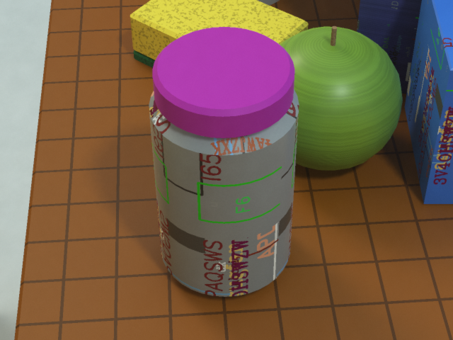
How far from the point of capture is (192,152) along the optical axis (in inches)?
14.85

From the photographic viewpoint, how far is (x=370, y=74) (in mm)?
461

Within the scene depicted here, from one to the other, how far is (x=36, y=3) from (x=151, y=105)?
6.203ft

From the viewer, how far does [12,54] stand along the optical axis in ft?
6.79

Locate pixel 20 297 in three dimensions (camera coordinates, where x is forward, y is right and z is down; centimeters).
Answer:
(44.5, -9.6, 6.0)

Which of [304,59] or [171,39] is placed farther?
[171,39]

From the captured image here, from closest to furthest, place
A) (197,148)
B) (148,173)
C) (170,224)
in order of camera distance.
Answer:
(197,148) < (170,224) < (148,173)

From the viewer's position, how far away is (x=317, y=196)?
1.608ft

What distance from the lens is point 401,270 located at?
45.4cm

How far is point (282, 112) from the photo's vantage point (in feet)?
1.24

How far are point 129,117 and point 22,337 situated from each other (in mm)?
155

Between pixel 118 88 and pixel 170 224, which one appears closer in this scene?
pixel 170 224

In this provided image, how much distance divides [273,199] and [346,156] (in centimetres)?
8.1

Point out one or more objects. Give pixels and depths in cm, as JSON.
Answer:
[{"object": "jar", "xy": [224, 159], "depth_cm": 37.6}]

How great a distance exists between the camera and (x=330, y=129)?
0.46 m

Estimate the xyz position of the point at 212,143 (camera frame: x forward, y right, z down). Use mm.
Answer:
(375, -5, -10)

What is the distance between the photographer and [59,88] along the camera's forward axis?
555 mm

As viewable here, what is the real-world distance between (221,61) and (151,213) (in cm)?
12.3
